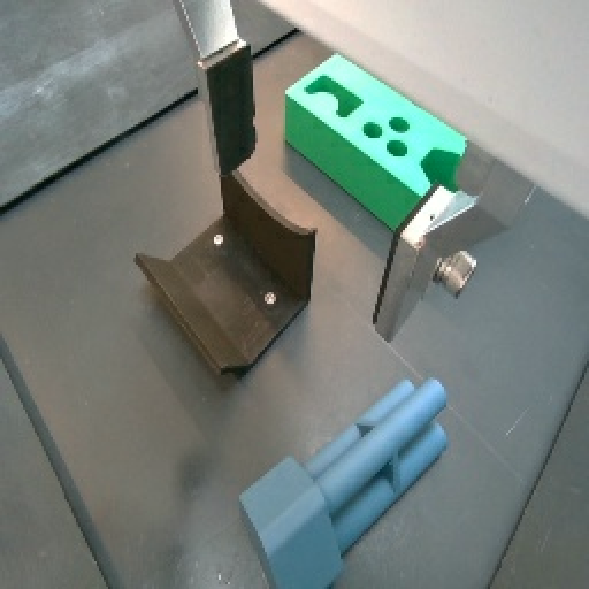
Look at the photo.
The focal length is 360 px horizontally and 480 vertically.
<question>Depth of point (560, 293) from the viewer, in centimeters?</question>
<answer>35.3 cm.</answer>
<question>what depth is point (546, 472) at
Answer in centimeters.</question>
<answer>26.7 cm.</answer>
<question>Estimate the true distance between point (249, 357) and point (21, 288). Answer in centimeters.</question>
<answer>23.1 cm.</answer>
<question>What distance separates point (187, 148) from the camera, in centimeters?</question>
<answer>43.9 cm.</answer>
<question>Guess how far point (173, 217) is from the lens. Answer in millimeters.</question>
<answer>388 mm.</answer>
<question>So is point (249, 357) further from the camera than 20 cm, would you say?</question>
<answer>Yes.</answer>
